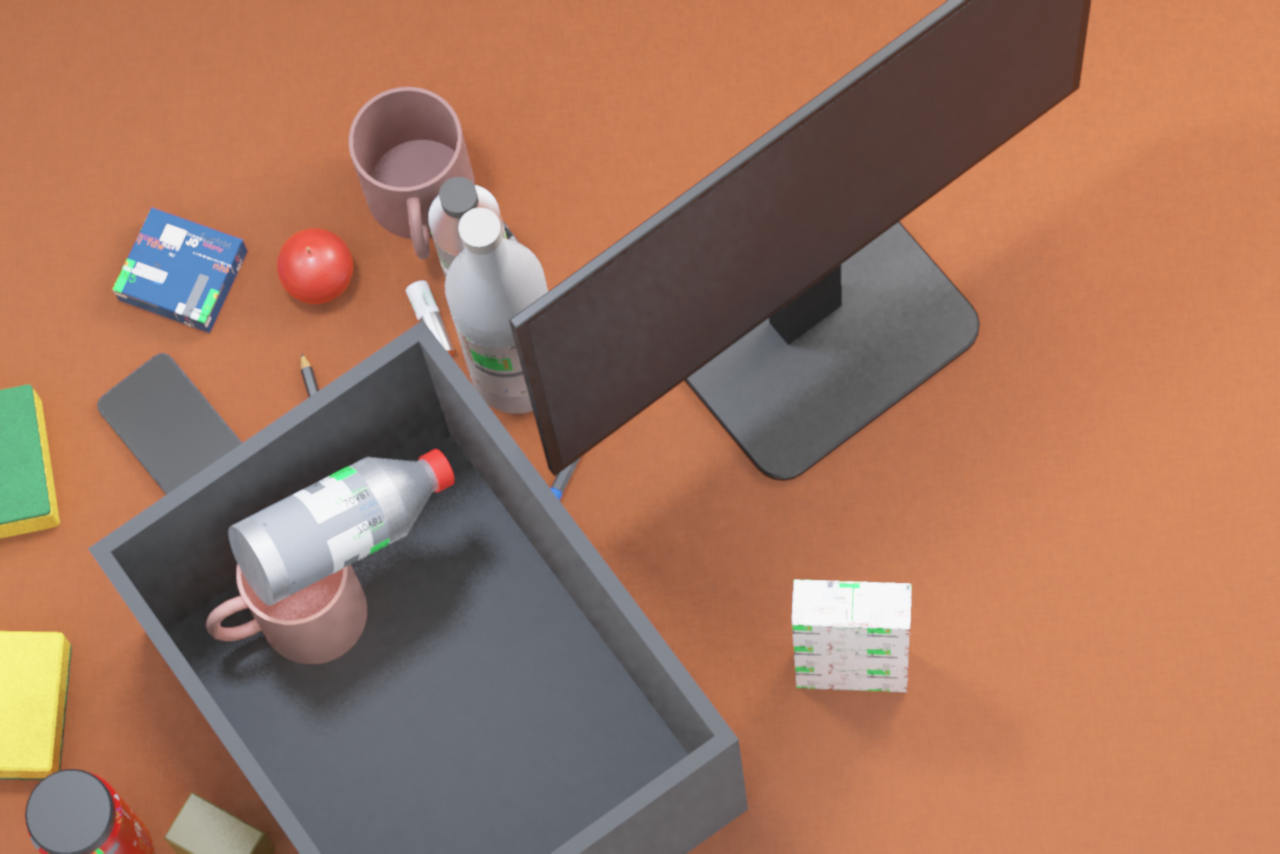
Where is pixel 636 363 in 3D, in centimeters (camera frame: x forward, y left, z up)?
(261.1, 0.3, 4.7)

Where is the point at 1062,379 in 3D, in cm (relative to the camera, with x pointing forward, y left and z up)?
(283.5, -33.8, 3.8)

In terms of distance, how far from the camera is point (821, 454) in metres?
2.82

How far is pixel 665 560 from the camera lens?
2.81 m

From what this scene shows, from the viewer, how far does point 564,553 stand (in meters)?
2.66

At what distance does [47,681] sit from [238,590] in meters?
0.17

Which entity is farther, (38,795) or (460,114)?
(460,114)

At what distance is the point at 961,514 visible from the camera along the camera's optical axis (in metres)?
2.80

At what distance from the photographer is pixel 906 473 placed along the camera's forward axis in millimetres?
2817

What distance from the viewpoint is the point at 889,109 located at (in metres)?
2.53

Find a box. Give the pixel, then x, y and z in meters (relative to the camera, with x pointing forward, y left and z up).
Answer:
(180,270), at (2.883, 0.373, 0.127)

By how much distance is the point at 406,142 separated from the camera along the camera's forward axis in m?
2.93

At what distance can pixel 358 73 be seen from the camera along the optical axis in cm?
296.0

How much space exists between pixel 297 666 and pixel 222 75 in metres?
0.52

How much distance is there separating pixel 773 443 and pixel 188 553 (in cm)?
47.3

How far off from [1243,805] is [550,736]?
535 mm

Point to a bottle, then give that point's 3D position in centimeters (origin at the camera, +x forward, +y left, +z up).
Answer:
(488, 306), at (265.8, 11.3, 9.0)

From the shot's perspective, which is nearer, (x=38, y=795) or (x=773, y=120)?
(x=38, y=795)
